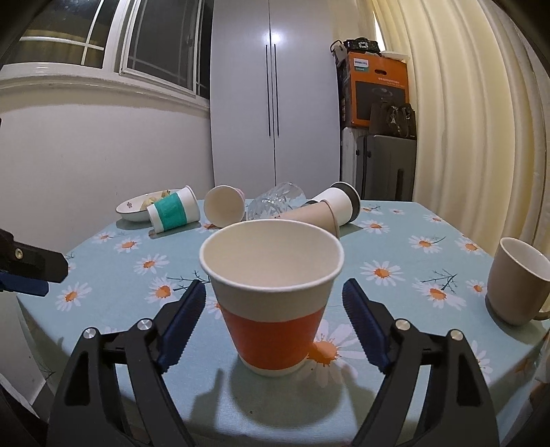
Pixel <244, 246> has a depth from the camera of 13.4 centimetres.
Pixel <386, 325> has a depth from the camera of 7.1 centimetres.
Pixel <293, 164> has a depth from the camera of 156.4 centimetres.
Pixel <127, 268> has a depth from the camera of 24.8 centimetres.
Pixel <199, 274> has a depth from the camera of 24.1 centimetres.
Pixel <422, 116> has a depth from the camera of 83.6 centimetres.
